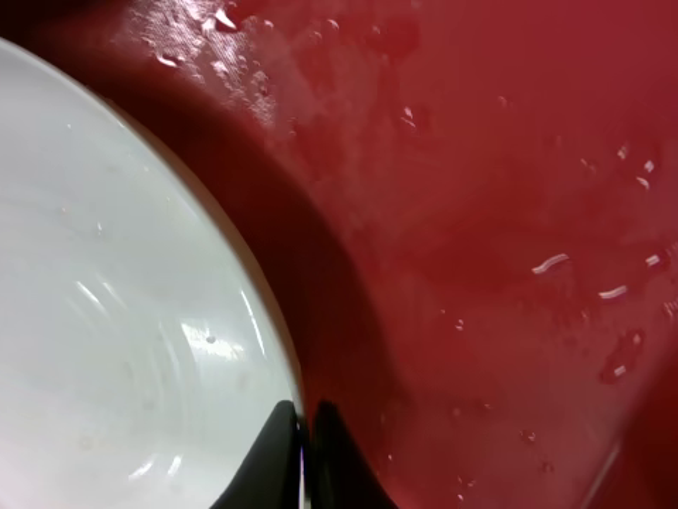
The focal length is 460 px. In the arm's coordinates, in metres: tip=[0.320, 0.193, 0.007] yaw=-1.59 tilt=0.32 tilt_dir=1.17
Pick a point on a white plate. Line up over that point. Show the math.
White plate: pixel (43, 283)
Where the gripper would land: (322, 384)
Offset right in the image ≈ -0.076 m
Offset up in the image ≈ 0.017 m
Image right, in the arm's axes = (cos(yaw), sin(yaw)) = (cos(-1.59), sin(-1.59)) = (-0.019, -1.000)
Image up, in the arm's axes = (-sin(yaw), cos(yaw)) = (1.000, -0.019)
Move = offset right × image right + offset up × image up = -0.076 × (-0.019, -1.000) + 0.017 × (1.000, -0.019) = (0.018, 0.076) m
New position = tip + move = (0.320, 0.193) + (0.018, 0.076) = (0.338, 0.269) m
Length of the move = √(0.018² + 0.076²) = 0.078 m
Lined up before moving (within 0.02 m)? 0.078 ≥ 0.02, so no
